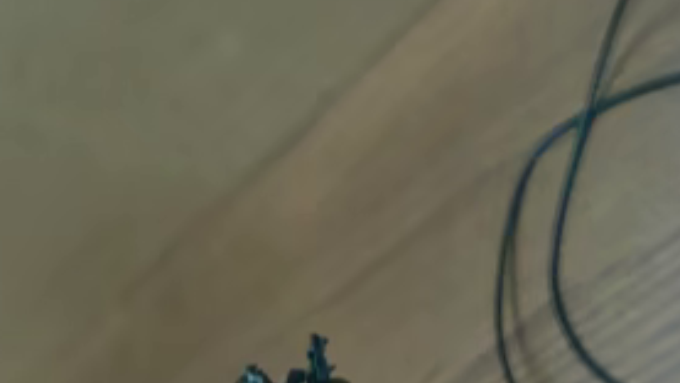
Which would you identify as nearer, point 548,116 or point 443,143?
point 548,116

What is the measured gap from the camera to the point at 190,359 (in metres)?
0.74

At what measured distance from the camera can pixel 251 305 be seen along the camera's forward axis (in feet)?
2.25

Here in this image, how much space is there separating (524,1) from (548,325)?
21.7 cm

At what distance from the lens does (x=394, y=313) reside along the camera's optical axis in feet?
1.82

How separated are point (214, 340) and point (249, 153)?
16.9 cm

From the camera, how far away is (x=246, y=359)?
67.1 centimetres

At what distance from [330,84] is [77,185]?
0.842 feet

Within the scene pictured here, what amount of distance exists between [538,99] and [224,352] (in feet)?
1.16

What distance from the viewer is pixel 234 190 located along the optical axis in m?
0.76

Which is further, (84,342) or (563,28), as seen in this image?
(84,342)

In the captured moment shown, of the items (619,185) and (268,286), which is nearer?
(619,185)

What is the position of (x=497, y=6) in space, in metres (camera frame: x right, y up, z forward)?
(0.110, 0.130, 0.554)

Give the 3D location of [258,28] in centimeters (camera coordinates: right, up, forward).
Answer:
(-6.2, 12.6, 60.5)

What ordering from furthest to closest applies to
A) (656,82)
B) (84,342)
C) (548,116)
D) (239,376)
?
(84,342), (239,376), (548,116), (656,82)

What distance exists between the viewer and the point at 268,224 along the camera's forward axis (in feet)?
2.29

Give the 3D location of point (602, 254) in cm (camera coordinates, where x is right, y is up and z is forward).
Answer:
(14.3, -3.4, 44.5)

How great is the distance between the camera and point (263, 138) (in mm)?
713

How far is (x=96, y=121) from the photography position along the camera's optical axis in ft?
2.18

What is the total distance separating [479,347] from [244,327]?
0.832 ft

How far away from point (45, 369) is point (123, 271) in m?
0.23

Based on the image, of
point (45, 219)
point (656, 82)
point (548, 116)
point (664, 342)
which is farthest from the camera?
point (45, 219)

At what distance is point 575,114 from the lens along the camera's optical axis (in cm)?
48.0
